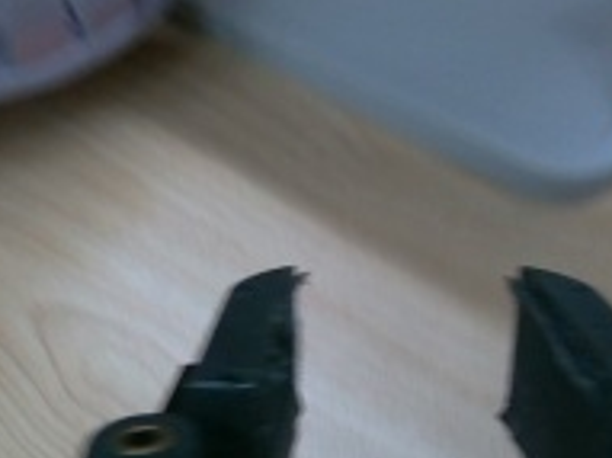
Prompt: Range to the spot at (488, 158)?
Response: 7.5 inches

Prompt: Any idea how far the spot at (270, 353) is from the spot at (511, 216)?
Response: 4.8 inches

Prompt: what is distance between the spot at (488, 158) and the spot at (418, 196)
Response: 0.9 inches

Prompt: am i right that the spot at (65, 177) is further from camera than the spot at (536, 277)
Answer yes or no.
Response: yes

